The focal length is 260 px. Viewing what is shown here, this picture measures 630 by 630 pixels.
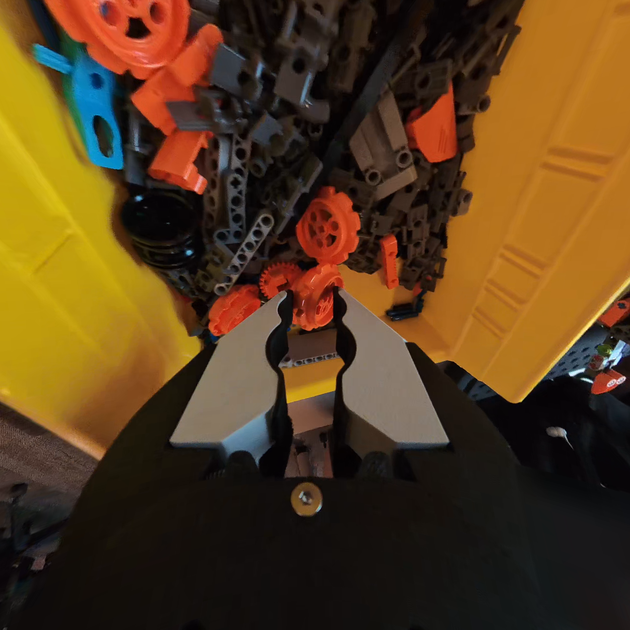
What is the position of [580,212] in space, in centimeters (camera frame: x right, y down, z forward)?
(11.4, -4.4, 11.4)

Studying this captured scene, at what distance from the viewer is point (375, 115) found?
4.67 inches

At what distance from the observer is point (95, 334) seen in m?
0.09

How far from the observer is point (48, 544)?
1.67 meters

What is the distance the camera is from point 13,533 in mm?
1474

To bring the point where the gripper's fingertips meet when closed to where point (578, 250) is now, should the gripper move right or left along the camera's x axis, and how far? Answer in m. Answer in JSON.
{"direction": "right", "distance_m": 0.118}

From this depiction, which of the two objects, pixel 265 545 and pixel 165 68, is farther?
pixel 165 68

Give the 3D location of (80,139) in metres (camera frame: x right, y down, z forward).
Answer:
(-0.087, -0.065, 0.098)

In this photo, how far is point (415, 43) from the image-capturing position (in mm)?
108

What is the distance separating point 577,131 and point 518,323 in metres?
0.09

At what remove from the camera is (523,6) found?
0.359 ft

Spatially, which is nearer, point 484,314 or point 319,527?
point 319,527

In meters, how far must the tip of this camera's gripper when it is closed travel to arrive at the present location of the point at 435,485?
0.11

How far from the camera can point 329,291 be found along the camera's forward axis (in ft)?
0.47

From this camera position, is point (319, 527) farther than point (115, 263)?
No

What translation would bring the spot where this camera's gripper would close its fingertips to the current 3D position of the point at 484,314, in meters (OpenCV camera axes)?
(0.113, 0.014, 0.022)

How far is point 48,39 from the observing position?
86 mm

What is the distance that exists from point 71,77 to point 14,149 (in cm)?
3.4

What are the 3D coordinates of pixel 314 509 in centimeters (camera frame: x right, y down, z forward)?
(0.0, 3.7, 5.0)

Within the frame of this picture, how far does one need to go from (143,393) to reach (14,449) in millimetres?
1853

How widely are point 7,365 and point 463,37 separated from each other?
19.5 cm

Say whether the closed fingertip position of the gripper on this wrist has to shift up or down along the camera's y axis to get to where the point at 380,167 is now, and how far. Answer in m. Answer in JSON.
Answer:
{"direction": "up", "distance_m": 0.060}

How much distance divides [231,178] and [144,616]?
5.09 inches

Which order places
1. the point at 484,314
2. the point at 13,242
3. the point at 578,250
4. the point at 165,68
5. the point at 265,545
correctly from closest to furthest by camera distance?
the point at 265,545, the point at 13,242, the point at 165,68, the point at 578,250, the point at 484,314

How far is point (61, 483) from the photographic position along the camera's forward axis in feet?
4.98

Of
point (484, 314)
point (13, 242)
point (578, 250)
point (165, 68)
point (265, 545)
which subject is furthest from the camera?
point (484, 314)
